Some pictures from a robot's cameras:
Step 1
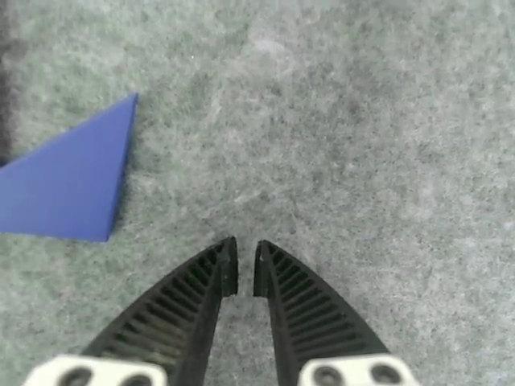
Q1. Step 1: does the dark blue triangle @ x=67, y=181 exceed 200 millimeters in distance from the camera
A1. No.

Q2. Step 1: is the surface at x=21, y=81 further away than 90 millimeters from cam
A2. Yes.

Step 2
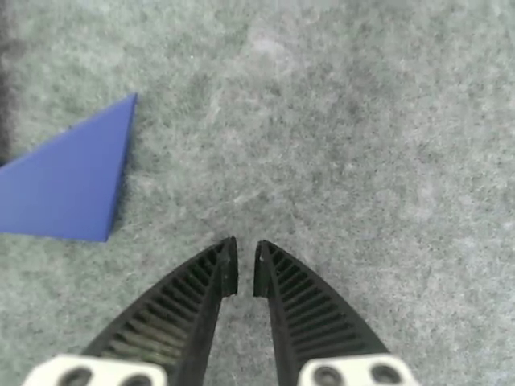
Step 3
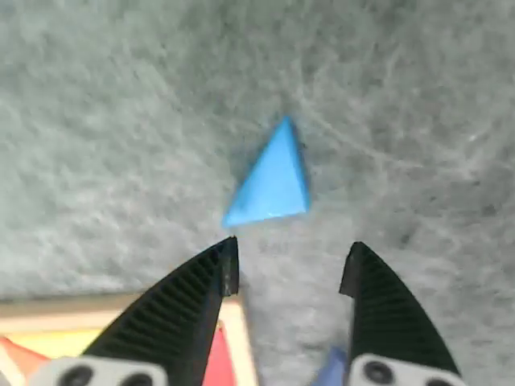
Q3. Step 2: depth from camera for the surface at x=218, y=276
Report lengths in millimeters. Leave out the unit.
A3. 104

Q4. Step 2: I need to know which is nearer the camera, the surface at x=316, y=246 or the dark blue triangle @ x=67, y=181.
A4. dark blue triangle @ x=67, y=181

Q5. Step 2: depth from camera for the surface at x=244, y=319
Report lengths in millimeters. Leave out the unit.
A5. 130

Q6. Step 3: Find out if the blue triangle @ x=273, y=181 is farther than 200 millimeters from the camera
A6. No.

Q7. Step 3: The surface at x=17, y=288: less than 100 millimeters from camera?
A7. No.

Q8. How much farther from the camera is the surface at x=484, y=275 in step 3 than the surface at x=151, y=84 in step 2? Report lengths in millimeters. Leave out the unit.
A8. 32

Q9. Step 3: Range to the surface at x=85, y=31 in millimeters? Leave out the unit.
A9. 110

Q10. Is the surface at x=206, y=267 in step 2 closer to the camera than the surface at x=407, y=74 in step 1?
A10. Yes.

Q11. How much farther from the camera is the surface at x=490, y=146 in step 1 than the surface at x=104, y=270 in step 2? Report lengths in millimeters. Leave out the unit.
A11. 28

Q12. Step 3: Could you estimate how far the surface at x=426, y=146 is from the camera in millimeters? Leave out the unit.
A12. 126

